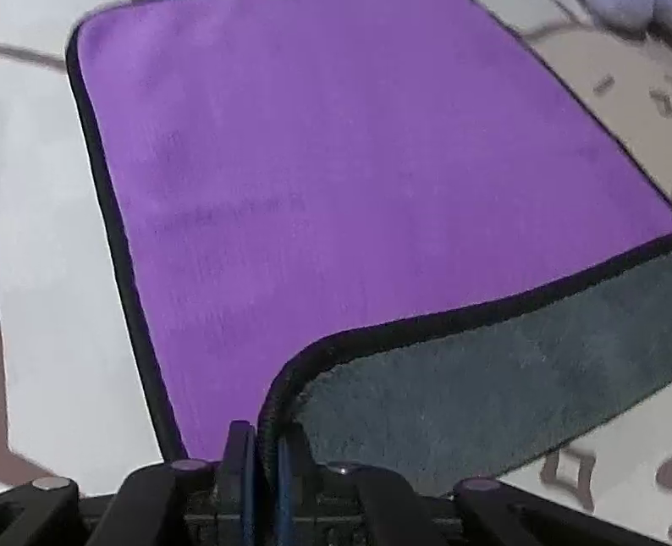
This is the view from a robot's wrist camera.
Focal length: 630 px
Question: When you look at this photo, can you tell me which of the two, the towel at pixel (355, 147) or pixel (210, 232), is positioned farther away from the camera that took it? Return JSON.
Answer: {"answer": "towel at pixel (355, 147)"}

Question: Please compute the straight-line distance between pixel (140, 488) and pixel (575, 539). Give it in centimetres. No need to be exact. Return JSON.
Answer: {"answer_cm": 7}

